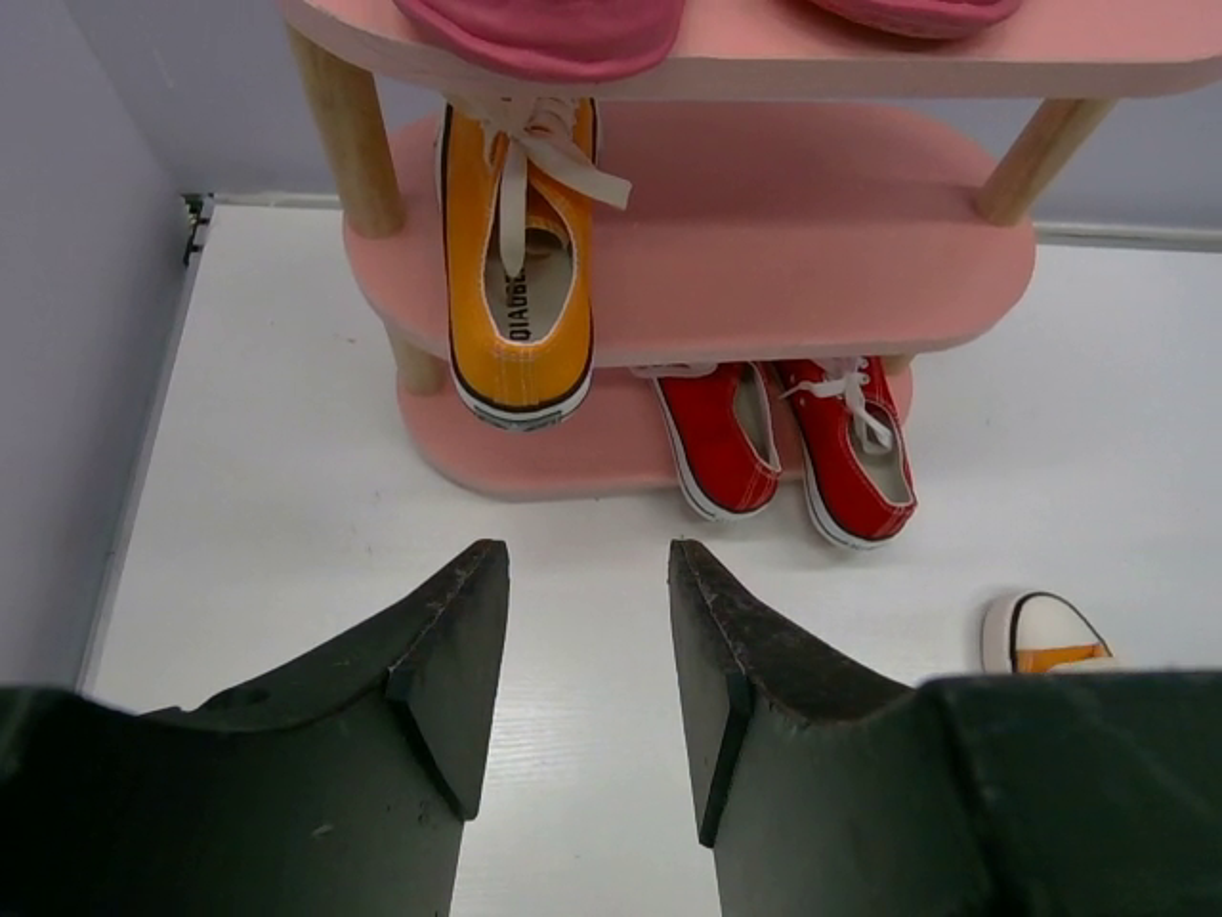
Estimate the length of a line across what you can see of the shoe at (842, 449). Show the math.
Physical size ≈ 6.6 cm
Endpoints: (804, 459), (902, 435)
Size in pixels = √((902 − 804)² + (459 − 435)²) = 101 px
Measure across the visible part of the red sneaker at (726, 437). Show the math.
Physical size ≈ 6.9 cm
Endpoints: (672, 447), (772, 430)
Size in pixels = √((772 − 672)² + (447 − 430)²) = 101 px
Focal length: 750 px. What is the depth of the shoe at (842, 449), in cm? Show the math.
Depth = focal length × physical size / size in pixels = 750 × 6.6 / 101 = 49.0 cm
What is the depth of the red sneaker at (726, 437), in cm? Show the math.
Depth = focal length × physical size / size in pixels = 750 × 6.9 / 101 = 51.2 cm
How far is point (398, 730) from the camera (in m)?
0.078
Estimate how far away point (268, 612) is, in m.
0.496
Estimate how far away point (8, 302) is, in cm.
44.5
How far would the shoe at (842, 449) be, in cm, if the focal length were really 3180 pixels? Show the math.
Depth = focal length × physical size / size in pixels = 3180 × 6.6 / 101 = 207.8 cm
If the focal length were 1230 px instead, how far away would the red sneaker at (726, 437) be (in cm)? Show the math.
Depth = focal length × physical size / size in pixels = 1230 × 6.9 / 101 = 84.0 cm
